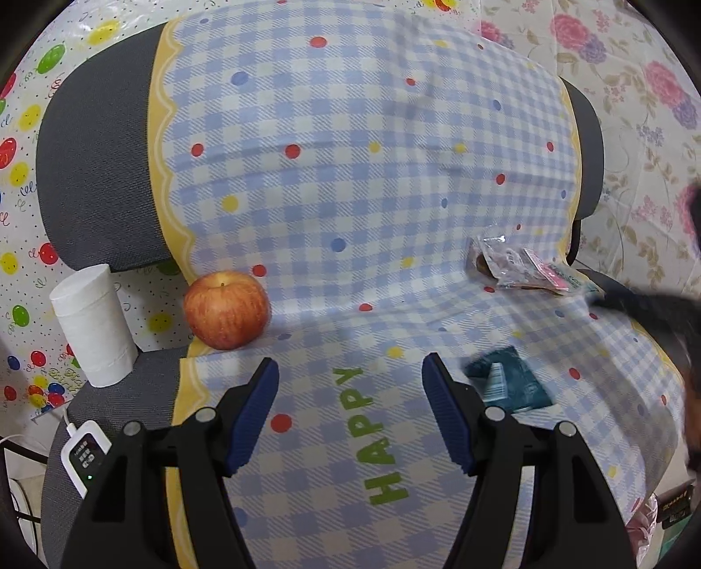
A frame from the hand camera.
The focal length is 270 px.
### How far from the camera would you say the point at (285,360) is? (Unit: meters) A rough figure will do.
about 0.22 meters

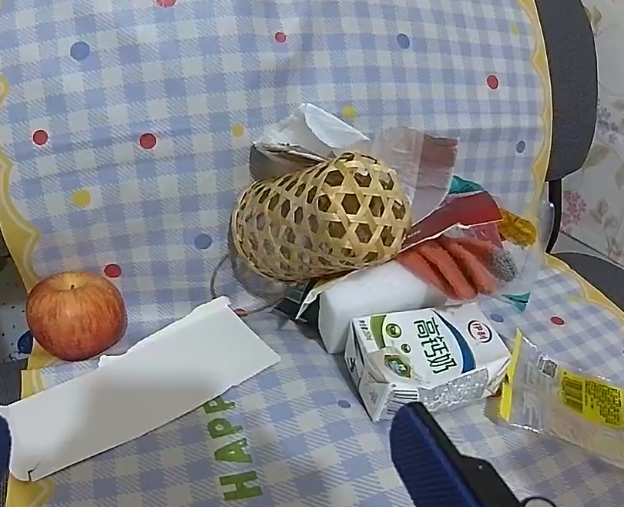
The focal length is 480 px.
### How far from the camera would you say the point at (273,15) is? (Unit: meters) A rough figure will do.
about 0.36 meters

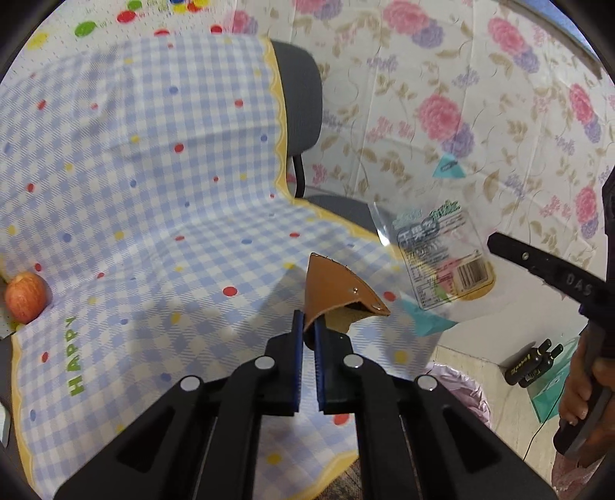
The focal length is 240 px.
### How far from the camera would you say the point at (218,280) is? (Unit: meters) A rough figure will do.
about 0.25 meters

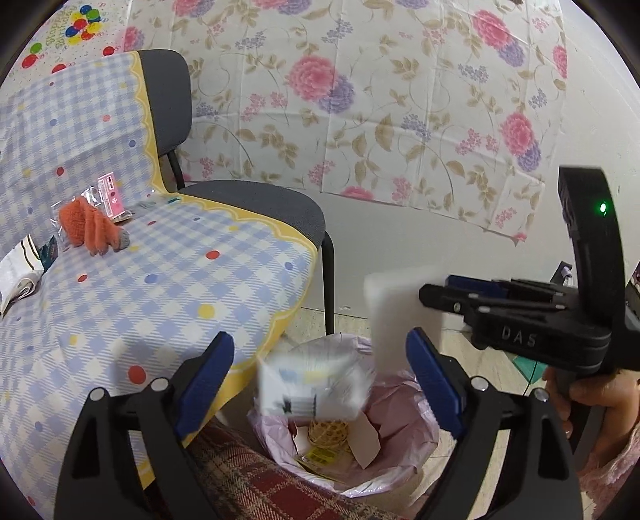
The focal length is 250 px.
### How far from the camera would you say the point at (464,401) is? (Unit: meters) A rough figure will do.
about 0.06 meters

